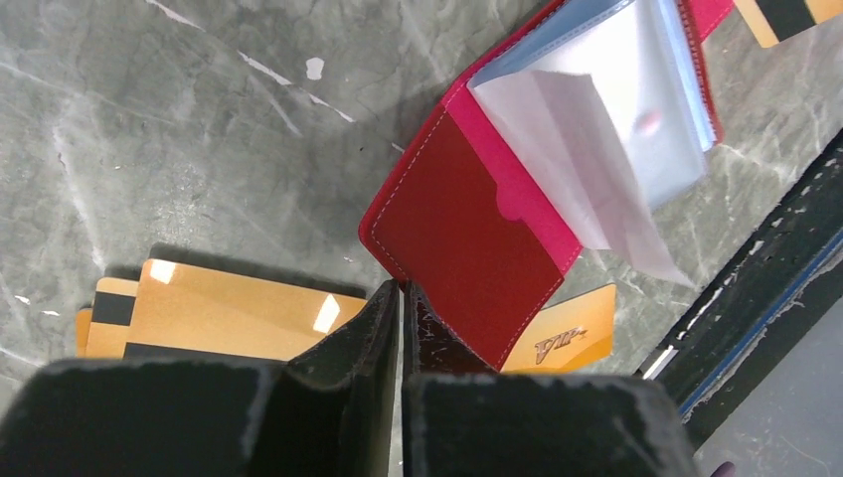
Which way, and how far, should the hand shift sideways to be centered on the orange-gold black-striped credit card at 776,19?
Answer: To line the gripper up with the orange-gold black-striped credit card at 776,19, it needs to move 15.9 centimeters to the right.
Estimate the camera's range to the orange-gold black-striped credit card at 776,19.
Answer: The orange-gold black-striped credit card at 776,19 has a depth from the camera of 18.3 centimeters.
